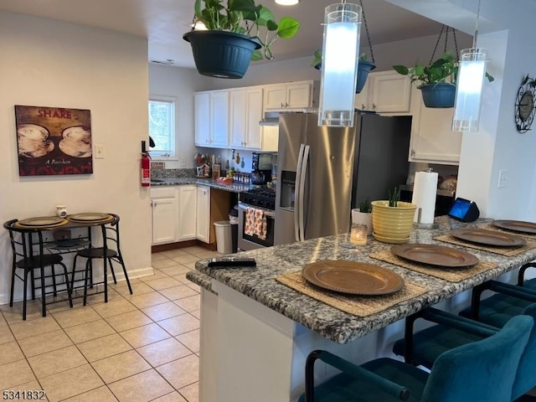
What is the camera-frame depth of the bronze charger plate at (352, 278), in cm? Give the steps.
Edges: (302, 271), (404, 284)
Real size across the view ≈ 35.6 cm
Size in the image = sqrt((404 - 302)^2 + (284 - 271)^2) = 103 px
Focal length ≈ 400 px
Distance = focal length * real size / size in the image = 400 * 35.6 / 103 = 138.3 cm
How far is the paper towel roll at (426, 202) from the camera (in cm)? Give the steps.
Edges: (426, 170), (421, 224)
Real size across the view ≈ 30.7 cm
Size in the image = sqrt((426 - 421)^2 + (224 - 170)^2) = 54 px
Distance = focal length * real size / size in the image = 400 * 30.7 / 54 = 227.4 cm
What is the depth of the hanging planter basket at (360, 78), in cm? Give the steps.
Edges: (316, 64), (361, 91)
Real size across the view ≈ 26.4 cm
Size in the image = sqrt((361 - 316)^2 + (91 - 64)^2) = 52 px
Distance = focal length * real size / size in the image = 400 * 26.4 / 52 = 203.1 cm
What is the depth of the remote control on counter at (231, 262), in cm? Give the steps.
Edges: (208, 262), (256, 262)
Real size across the view ≈ 18.0 cm
Size in the image = 256 - 208 = 48 px
Distance = focal length * real size / size in the image = 400 * 18.0 / 48 = 150.0 cm
